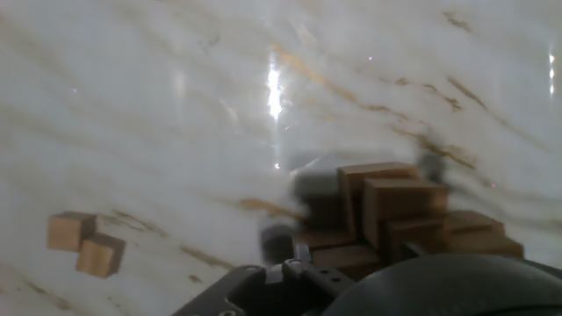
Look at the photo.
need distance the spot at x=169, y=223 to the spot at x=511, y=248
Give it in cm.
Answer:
Approx. 29.3 centimeters
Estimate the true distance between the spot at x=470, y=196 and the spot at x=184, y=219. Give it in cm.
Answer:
Approx. 28.0 centimeters
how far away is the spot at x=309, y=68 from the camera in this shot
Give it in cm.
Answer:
Approx. 38.0 centimeters
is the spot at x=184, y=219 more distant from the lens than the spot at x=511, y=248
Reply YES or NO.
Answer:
YES
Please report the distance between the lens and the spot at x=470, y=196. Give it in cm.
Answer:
Approx. 39.0 centimeters
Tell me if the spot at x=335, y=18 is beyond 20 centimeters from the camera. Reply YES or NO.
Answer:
YES
